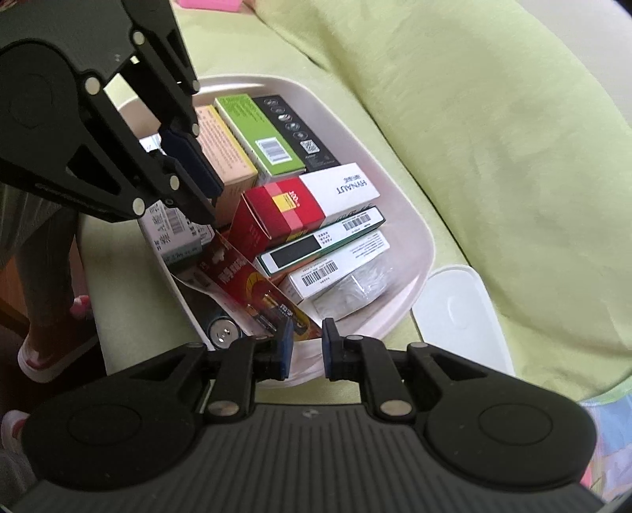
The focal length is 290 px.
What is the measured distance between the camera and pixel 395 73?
529 mm

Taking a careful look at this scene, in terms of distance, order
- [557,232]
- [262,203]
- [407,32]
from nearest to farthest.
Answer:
1. [262,203]
2. [557,232]
3. [407,32]

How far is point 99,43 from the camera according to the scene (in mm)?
70

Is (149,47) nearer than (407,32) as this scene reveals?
Yes

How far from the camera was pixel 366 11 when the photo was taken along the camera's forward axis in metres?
0.522

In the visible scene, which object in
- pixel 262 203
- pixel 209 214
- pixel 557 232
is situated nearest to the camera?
pixel 209 214

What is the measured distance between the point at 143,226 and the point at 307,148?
0.574 feet

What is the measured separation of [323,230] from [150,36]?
0.201m

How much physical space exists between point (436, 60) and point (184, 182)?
1.812 ft

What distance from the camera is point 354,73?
0.624 meters

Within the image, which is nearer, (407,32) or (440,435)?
(440,435)

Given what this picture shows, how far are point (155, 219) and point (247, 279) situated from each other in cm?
9.1

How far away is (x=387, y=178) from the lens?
28.9 centimetres

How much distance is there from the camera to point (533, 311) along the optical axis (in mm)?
428

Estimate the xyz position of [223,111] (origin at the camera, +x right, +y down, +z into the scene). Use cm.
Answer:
(-8.8, -14.3, 26.7)

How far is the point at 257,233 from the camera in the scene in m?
0.222

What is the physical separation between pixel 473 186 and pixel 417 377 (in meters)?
0.498

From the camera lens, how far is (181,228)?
8.60 inches

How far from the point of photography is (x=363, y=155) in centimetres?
29.6

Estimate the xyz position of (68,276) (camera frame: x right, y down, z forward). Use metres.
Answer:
(-0.386, 0.041, 0.355)

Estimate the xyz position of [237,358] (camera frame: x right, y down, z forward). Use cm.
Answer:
(-2.2, 3.3, 8.6)

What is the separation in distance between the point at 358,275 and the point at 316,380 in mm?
119

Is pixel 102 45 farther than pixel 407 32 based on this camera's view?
No
